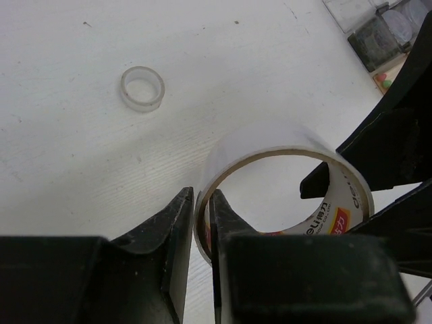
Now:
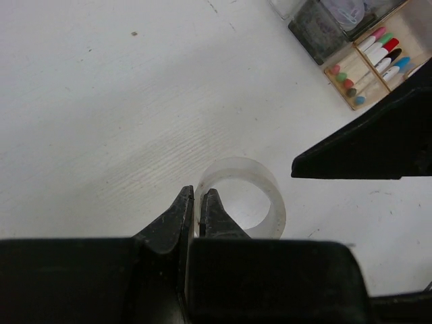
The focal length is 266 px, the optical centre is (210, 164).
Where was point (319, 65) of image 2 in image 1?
[370, 72]
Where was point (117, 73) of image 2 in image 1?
[223, 49]
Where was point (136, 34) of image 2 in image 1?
[237, 22]
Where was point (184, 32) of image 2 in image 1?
[273, 28]
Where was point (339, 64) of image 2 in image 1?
[386, 73]
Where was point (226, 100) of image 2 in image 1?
[302, 86]
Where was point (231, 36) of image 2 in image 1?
[306, 38]
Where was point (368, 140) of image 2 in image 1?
moved
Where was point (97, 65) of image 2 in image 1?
[209, 40]
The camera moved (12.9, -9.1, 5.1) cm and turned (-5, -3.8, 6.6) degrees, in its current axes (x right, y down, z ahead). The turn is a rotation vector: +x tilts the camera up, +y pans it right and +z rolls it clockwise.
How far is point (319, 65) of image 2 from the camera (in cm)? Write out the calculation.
In image 1: (370, 72)
Lens distortion: small
Corrected for the turn = (370, 72) rotated by (5, 3.8, -6.6) degrees = (388, 20)
Parallax in x = 388 - 319 = 69 px
Pixels from centre = 388 - 210 = 178 px
Depth = (focal length * move right - pixels from centre * move ahead) / parallax = (266 * 12.9 - 178 * 5.1) / 69 = (3431.4 - 907.8) / 69 = 2523.6 / 69 = 36.6 cm
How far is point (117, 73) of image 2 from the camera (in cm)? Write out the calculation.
In image 1: (223, 49)
Lens distortion: small
Corrected for the turn = (223, 49) rotated by (5, 3.8, -6.6) degrees = (226, 18)
Parallax in x = 226 - 117 = 109 px
Pixels from centre = 226 - 210 = 16 px
Depth = (focal length * move right - pixels from centre * move ahead) / parallax = (266 * 12.9 - 16 * 5.1) / 109 = (3431.4 - 81.6) / 109 = 3349.8 / 109 = 30.7 cm
